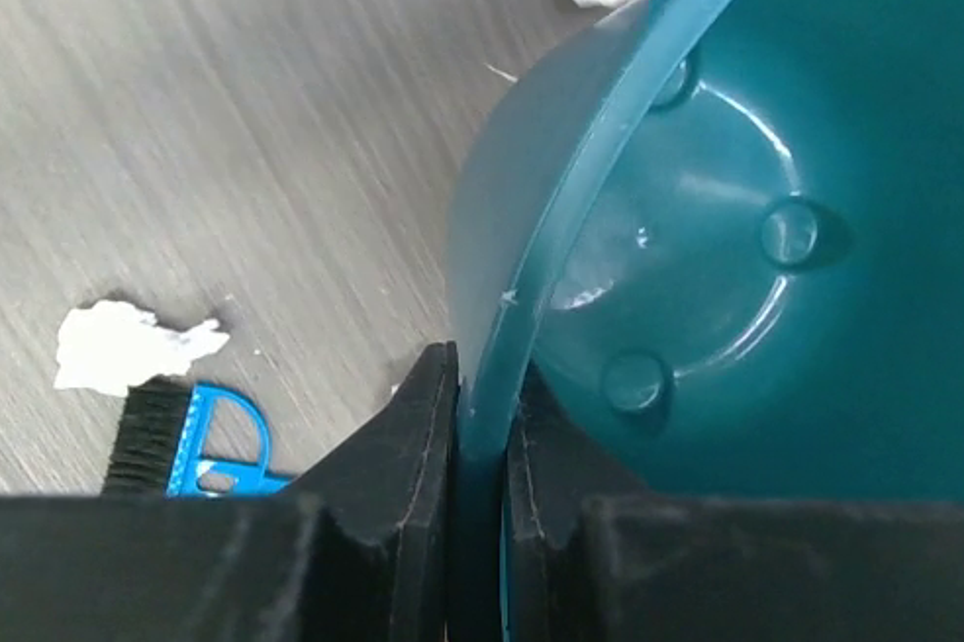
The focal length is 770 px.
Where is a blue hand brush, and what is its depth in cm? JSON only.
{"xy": [159, 457], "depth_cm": 41.3}
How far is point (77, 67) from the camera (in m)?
0.38
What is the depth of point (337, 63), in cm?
42.2
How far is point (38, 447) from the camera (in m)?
0.40
